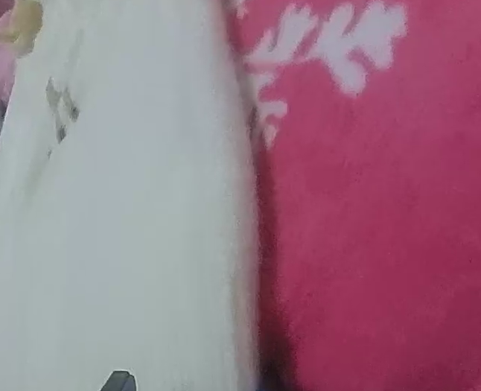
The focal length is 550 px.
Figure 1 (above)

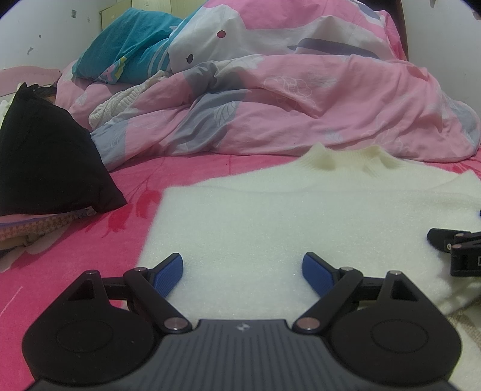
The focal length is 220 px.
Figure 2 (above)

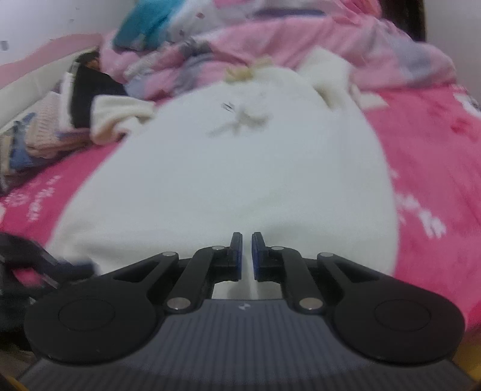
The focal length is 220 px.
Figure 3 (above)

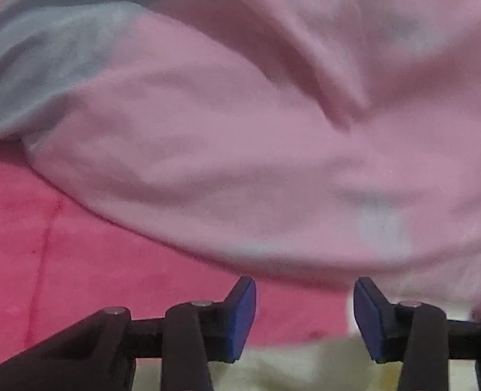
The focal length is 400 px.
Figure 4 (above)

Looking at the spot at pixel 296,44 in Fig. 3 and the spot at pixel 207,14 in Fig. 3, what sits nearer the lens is the spot at pixel 296,44 in Fig. 3.
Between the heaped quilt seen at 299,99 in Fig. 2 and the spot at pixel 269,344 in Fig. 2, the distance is 42 cm.
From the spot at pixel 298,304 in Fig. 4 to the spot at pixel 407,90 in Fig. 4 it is 16 cm.
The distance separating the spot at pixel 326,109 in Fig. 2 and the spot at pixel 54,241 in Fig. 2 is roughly 51 cm.
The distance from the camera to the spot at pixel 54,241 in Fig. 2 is 22 cm.
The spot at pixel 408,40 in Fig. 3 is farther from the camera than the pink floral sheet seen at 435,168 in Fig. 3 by 16 cm.
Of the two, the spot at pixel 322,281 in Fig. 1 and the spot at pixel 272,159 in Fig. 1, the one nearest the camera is the spot at pixel 322,281 in Fig. 1.
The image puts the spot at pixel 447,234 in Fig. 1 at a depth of 11 cm.
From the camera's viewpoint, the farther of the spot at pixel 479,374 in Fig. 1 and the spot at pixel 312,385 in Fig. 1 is the spot at pixel 312,385 in Fig. 1.
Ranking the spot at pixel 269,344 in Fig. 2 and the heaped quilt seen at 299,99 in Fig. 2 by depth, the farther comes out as the heaped quilt seen at 299,99 in Fig. 2.
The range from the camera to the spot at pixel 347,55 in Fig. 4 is 23 cm.
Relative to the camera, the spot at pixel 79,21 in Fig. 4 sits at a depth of 20 cm.
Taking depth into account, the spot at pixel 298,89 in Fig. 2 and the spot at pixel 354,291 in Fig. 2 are 41 cm apart.
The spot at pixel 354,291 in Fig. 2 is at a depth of 8 cm.
